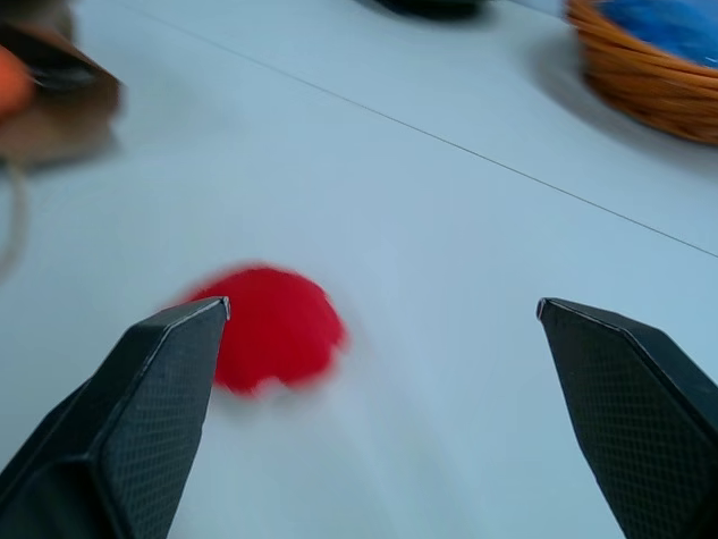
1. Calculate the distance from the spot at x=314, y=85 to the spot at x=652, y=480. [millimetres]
350 millimetres
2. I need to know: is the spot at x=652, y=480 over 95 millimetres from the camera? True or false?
false
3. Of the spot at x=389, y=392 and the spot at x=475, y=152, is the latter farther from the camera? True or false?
true
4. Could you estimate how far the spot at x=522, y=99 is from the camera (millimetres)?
382 millimetres
